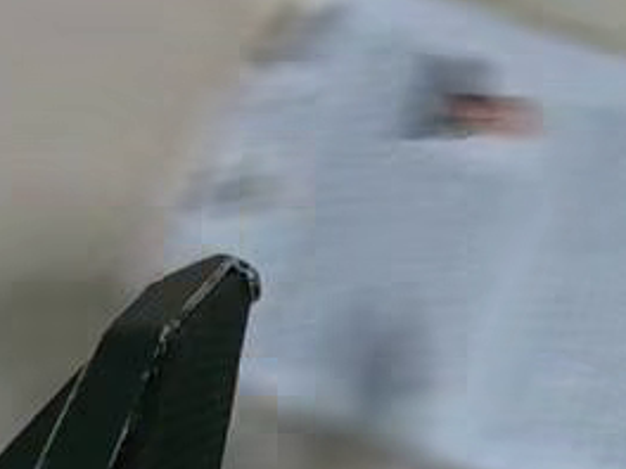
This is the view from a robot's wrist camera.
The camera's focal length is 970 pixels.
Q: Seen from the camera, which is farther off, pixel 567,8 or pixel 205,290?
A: pixel 567,8
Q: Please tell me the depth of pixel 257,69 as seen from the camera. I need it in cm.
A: ~32.1 cm
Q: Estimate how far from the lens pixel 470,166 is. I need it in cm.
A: ~30.7 cm
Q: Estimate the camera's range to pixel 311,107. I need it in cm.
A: ~31.5 cm
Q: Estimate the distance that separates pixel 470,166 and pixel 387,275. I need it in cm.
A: ~4.6 cm
